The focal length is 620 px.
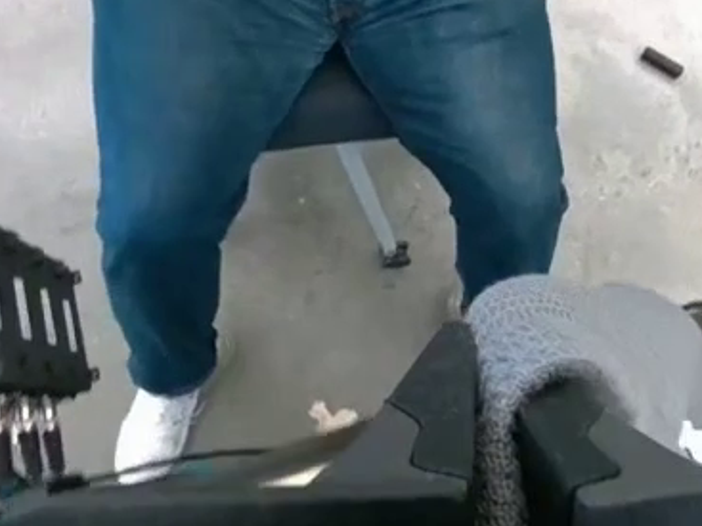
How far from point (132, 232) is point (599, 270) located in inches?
38.82

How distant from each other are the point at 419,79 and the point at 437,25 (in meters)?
0.064

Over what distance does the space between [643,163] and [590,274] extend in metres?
0.316

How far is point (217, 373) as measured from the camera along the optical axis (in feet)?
3.969

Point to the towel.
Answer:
(567, 331)

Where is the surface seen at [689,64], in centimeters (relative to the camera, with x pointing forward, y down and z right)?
(145.9, -50.0, 85.0)

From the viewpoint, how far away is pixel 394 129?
0.827 m

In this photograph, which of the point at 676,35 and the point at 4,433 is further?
the point at 676,35

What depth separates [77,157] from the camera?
51.51 inches

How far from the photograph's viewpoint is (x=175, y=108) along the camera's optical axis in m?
0.688

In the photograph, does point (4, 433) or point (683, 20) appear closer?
point (4, 433)

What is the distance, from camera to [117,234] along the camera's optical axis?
2.403ft

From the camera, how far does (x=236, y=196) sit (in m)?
0.771

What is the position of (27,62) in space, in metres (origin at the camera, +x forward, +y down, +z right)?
(1.362, -0.425, -0.677)

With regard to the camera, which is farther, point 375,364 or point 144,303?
point 375,364

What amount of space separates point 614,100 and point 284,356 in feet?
3.209

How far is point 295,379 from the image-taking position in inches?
47.50

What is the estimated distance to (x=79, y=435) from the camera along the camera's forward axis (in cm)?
117.4
